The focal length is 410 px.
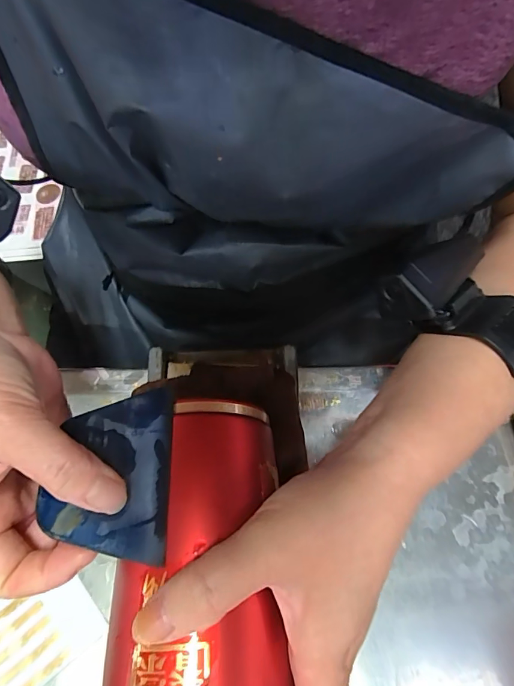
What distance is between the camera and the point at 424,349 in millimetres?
230

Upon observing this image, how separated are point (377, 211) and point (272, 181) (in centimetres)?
7.9

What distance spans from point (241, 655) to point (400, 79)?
10.02 inches

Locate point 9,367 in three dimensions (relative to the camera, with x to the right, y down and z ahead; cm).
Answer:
(-11.1, 1.1, 18.2)

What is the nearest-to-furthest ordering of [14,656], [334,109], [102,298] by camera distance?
[334,109] < [14,656] < [102,298]

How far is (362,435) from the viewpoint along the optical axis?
20.2cm

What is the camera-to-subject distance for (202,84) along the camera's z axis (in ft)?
0.580

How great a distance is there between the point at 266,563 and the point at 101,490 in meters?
0.076

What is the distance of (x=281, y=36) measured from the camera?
0.563 feet

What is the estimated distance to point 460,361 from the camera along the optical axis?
20.5 centimetres

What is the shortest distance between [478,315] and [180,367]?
192mm

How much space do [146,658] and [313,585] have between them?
0.069m

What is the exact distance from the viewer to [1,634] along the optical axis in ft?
0.898

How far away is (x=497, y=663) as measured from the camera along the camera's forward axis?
26.8cm

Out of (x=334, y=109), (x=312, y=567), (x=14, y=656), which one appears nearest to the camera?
(x=312, y=567)

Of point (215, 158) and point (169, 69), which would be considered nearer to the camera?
point (169, 69)

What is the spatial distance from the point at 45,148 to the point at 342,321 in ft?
0.875

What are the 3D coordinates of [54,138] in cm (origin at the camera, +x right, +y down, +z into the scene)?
(-11.0, -11.1, 22.0)

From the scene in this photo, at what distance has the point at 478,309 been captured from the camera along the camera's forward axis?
22.4 centimetres

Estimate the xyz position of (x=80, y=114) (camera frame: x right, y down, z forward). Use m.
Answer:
(-0.086, -0.112, 0.198)

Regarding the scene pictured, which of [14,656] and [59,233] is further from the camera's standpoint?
[59,233]

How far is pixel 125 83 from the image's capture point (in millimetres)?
172

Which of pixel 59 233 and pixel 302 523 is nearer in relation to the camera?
pixel 302 523
